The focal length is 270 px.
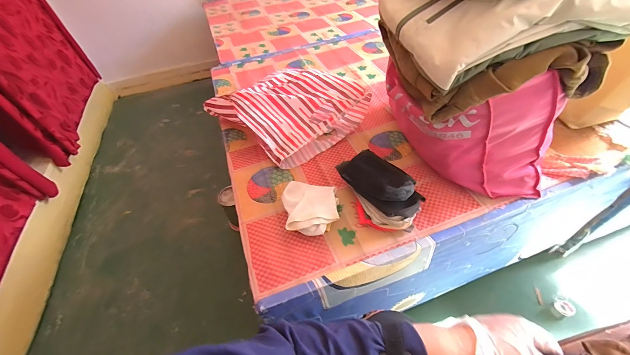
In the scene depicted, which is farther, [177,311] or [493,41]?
[177,311]

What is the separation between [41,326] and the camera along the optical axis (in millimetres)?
942

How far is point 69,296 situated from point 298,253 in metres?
1.041

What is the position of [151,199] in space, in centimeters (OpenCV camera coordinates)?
(-75.1, 10.2, 125.9)

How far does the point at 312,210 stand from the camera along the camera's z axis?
53.8 centimetres

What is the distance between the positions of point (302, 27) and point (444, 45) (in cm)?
106.3

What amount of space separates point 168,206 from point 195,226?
0.228 m

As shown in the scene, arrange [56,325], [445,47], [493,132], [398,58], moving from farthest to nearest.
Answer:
[56,325], [398,58], [493,132], [445,47]

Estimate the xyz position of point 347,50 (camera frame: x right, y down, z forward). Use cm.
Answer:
(12.8, -50.0, 107.9)

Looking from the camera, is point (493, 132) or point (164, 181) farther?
point (164, 181)

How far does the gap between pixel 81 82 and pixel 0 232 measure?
1.068 meters

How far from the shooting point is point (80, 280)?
104.8 centimetres

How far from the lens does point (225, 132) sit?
783 millimetres

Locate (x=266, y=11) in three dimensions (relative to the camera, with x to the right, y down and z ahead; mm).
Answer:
(-260, -892, 1473)

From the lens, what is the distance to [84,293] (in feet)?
3.326

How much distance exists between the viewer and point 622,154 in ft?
1.928

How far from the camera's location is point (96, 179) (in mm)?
1444

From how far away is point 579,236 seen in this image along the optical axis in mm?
888

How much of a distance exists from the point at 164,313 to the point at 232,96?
31.08 inches

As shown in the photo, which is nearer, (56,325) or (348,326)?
(348,326)

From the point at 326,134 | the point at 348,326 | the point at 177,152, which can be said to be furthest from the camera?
the point at 177,152

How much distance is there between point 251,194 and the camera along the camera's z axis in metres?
0.622

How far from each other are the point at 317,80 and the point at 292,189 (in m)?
0.325
